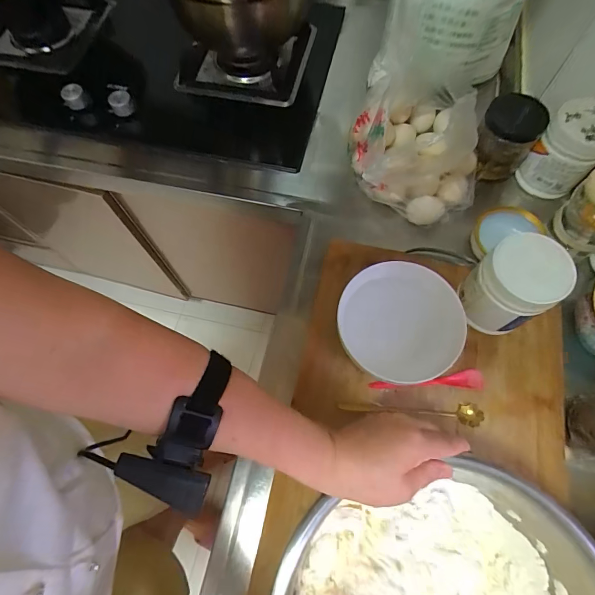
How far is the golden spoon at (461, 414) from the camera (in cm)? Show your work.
Edges: (341, 410), (481, 410)
Real span across the line of sight: about 16.9 cm
Span in pixels = 481 - 341 = 140 px
Focal length: about 370 px
Distance = focal length * real span / span in pixels = 370 * 16.9 / 140 = 44.7 cm
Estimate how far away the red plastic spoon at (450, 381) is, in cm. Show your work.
Edges: (370, 382), (483, 384)
Real span across the line of sight: about 14.1 cm
Span in pixels = sqrt((483 - 370)^2 + (384 - 382)^2) = 113 px
Distance = focal length * real span / span in pixels = 370 * 14.1 / 113 = 46.2 cm
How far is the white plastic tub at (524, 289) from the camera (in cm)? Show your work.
Edges: (465, 315), (571, 257)
Real span across the line of sight: about 14.4 cm
Span in pixels = sqrt((571 - 465)^2 + (315 - 257)^2) = 121 px
Distance = focal length * real span / span in pixels = 370 * 14.4 / 121 = 44.0 cm
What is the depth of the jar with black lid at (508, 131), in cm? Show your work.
Edges: (535, 98), (477, 180)
Real span across the line of sight: about 14.8 cm
Span in pixels = sqrt((535 - 477)^2 + (180 - 98)^2) = 100 px
Distance = focal length * real span / span in pixels = 370 * 14.8 / 100 = 54.8 cm
